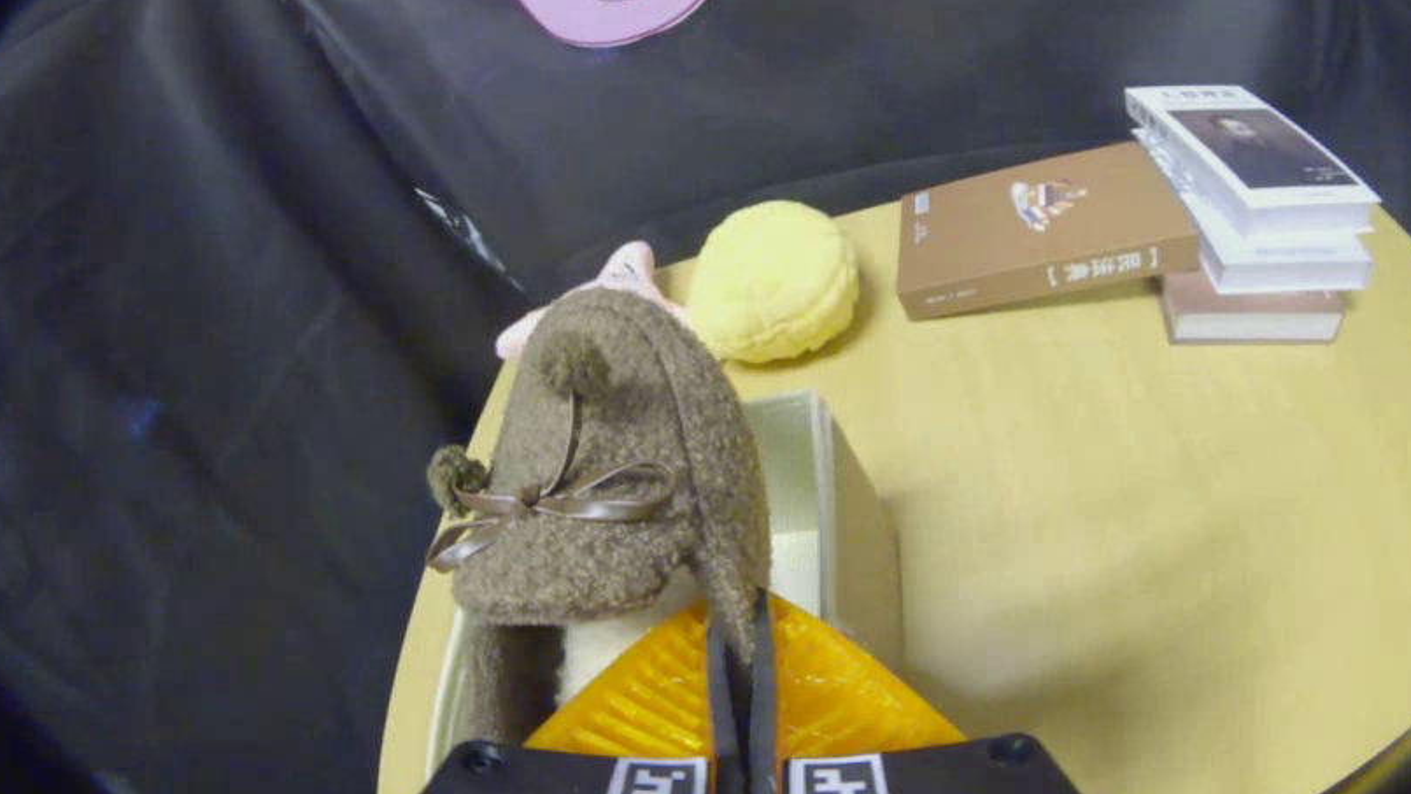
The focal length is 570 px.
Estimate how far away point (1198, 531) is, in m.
0.266
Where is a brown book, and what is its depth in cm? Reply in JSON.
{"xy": [1073, 223], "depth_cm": 40.8}
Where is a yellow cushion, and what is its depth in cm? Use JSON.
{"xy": [777, 267], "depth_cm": 45.7}
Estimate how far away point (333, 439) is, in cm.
55.6
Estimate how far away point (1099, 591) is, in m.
0.275
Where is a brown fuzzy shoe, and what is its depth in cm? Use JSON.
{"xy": [598, 516], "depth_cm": 13.4}
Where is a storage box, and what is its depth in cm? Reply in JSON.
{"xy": [831, 577], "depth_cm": 19.5}
